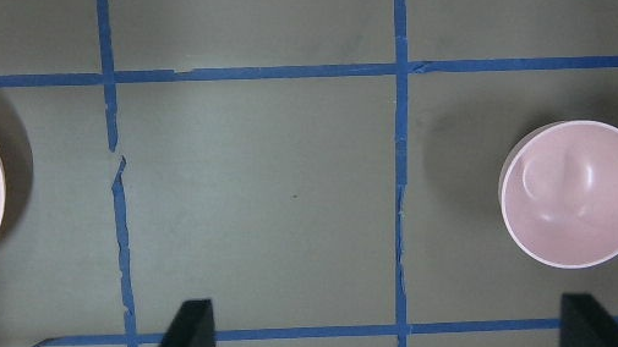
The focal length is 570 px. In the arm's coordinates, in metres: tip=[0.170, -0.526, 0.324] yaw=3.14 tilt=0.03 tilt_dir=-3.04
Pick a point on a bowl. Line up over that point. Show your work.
Bowl: at (577, 183)
Spot straight below the gripper: (349, 135)
Offset right in the picture: about 0.195 m
Offset up in the picture: about -0.049 m
Picture right, in the arm's axes = (cos(yaw), sin(yaw)) = (cos(3.14), sin(3.14)) = (-1.000, 0.002)
Picture up, in the arm's axes = (-sin(yaw), cos(yaw)) = (-0.002, -1.000)
Move = offset right * picture right + offset up * picture up = 0.195 * (-1.000, 0.002) + (-0.049) * (-0.002, -1.000) = (-0.195, 0.049) m
Goal = tip + move = (0.170, -0.526) + (-0.195, 0.049) = (-0.025, -0.477) m
Length of the move = sqrt((-0.195)^2 + 0.049^2) = 0.201 m
Already lined up (within 0.02 m)? 0.201 >= 0.02, so no
